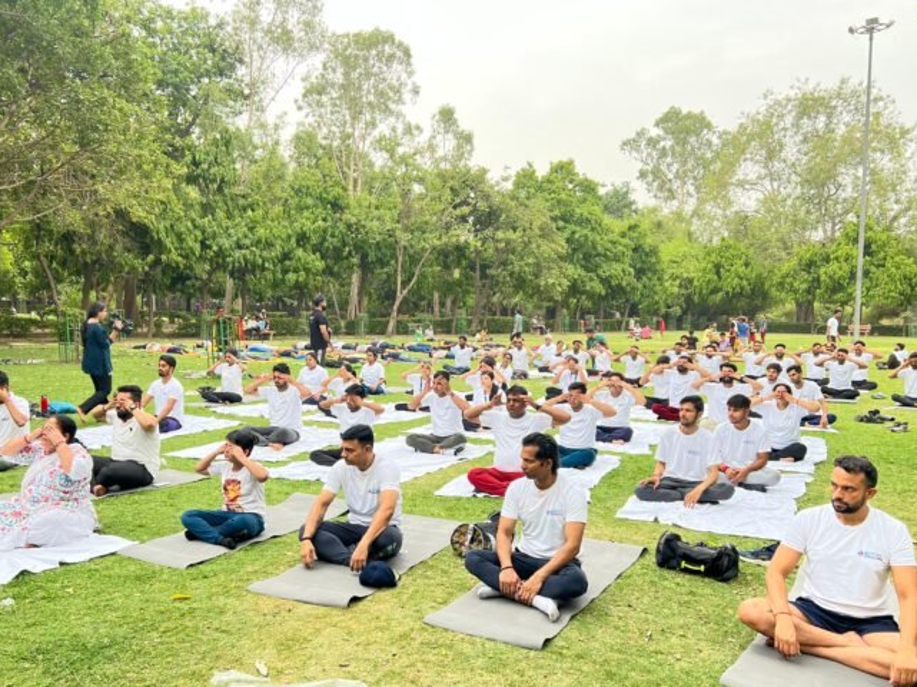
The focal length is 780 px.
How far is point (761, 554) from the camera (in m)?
6.324
